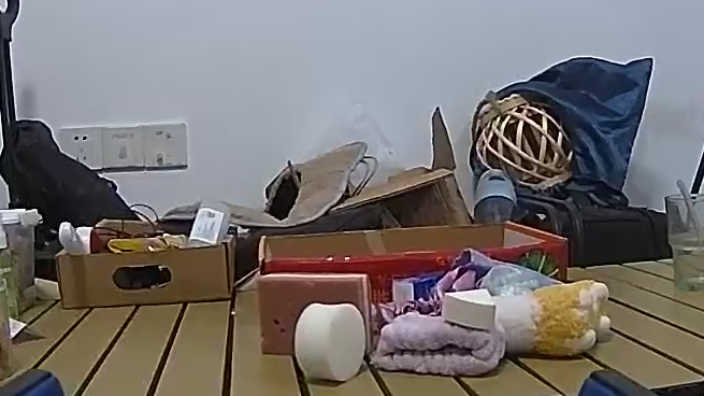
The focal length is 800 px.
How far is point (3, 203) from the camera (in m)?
1.541
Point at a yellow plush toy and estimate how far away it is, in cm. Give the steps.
Location: (560, 323)
Opposite edges: (550, 286), (560, 356)
Apparent size = √((560 − 550)² + (356 − 286)²) = 71 px
True size ≈ 5.9 cm
Depth = focal length × true size ÷ apparent size = 800 × 5.9 ÷ 71 = 66.5 cm
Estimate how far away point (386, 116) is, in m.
1.623
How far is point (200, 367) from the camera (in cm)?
67.6
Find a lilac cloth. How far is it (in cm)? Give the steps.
Location: (417, 342)
Opposite edges: (379, 340), (503, 349)
Apparent size = √((503 − 379)² + (349 − 340)²) = 124 px
True size ≈ 10.0 cm
Depth = focal length × true size ÷ apparent size = 800 × 10.0 ÷ 124 = 64.5 cm
